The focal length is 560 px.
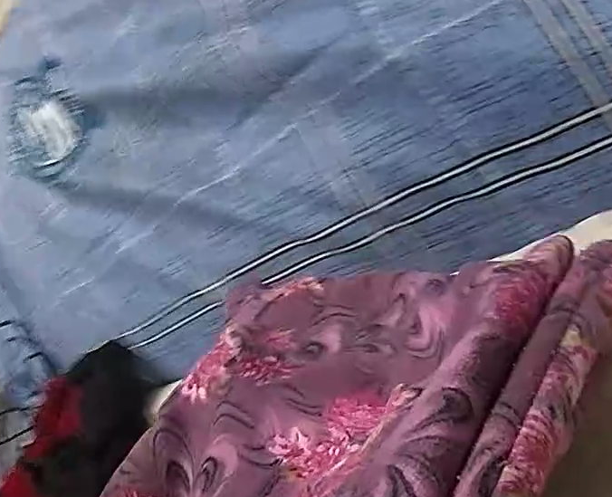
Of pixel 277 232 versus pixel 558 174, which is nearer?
pixel 558 174

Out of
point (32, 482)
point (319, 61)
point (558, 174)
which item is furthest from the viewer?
point (32, 482)

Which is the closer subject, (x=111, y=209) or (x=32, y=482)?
(x=111, y=209)

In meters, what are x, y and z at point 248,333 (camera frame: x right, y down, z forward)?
(-0.021, 0.030, 0.199)

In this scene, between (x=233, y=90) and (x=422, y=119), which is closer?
(x=422, y=119)

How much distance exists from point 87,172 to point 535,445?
0.422m

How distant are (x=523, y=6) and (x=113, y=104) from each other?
288 millimetres

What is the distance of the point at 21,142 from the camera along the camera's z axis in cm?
48.3

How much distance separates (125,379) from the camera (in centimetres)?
50.2

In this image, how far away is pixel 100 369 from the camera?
1.638ft

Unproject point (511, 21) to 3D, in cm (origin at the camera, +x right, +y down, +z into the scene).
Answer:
(8.3, -10.4, 21.8)

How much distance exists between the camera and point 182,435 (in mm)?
181

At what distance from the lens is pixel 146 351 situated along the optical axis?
0.482 meters

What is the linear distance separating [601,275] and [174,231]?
0.320 meters

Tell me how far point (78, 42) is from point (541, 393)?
1.341 feet

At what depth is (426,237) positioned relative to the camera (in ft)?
0.952

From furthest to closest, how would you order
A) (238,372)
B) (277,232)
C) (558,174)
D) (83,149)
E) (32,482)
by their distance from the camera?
1. (32,482)
2. (83,149)
3. (277,232)
4. (558,174)
5. (238,372)

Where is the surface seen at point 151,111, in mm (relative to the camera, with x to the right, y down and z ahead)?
(-106, -98, 368)

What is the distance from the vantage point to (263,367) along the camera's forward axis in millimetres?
182

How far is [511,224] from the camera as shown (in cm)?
25.9

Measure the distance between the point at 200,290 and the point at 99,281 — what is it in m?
0.133

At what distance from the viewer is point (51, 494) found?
19.92 inches

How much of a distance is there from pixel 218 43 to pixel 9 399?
2.066ft
